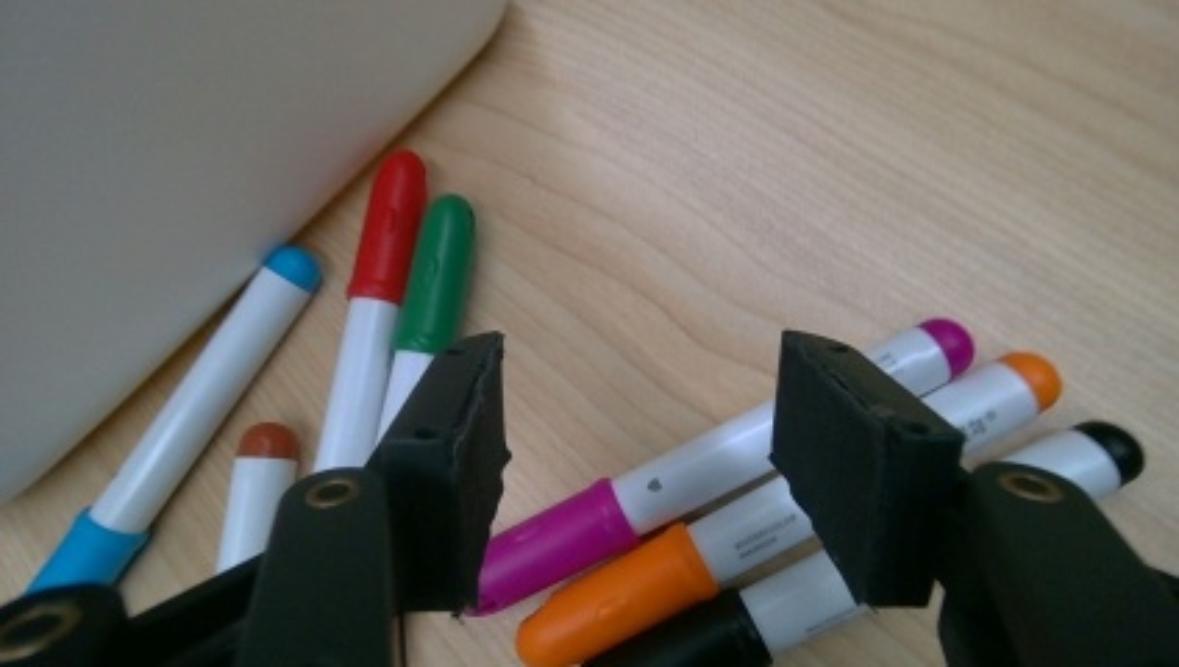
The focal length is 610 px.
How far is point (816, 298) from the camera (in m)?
0.158
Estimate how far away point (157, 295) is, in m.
0.157
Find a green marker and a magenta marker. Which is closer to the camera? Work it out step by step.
Green marker: at (432, 307), depth ≈ 16.1 cm
Magenta marker: at (590, 526), depth ≈ 14.0 cm
Comparison: 14.0 < 16.1
Closer: magenta marker
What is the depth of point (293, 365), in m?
0.178
